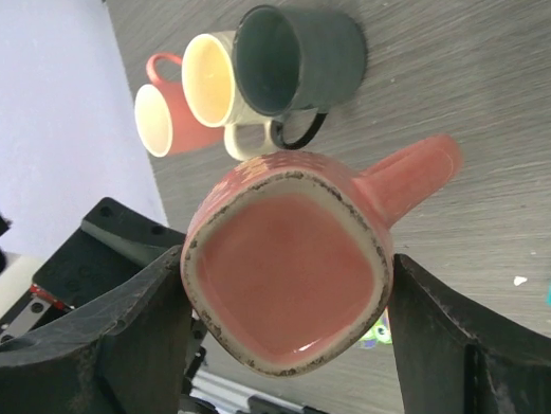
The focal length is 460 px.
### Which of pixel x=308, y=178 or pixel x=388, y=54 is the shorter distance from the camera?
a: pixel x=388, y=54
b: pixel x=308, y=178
b: pixel x=308, y=178

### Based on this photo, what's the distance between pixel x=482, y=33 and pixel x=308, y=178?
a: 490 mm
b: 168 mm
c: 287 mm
c: 287 mm

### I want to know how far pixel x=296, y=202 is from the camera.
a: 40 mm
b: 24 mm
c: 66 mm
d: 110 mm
d: 110 mm

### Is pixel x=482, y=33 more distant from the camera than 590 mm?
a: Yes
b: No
b: No

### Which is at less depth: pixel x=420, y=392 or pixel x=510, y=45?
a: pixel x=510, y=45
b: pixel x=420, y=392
b: pixel x=420, y=392

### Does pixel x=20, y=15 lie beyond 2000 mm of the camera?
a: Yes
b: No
b: No

